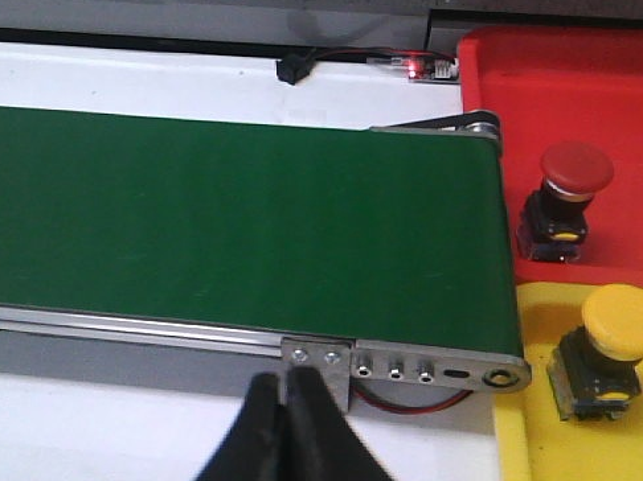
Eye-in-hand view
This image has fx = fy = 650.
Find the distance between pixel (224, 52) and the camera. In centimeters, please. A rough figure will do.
Approximately 56 cm.

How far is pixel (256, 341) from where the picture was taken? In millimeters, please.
I'd estimate 304 mm.

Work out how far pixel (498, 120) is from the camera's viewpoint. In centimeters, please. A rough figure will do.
It's roughly 39 cm from the lens.

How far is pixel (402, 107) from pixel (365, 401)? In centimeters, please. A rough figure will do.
Looks like 26 cm.

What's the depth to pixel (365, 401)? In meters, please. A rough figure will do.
Approximately 0.35 m.

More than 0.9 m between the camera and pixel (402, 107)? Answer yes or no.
No

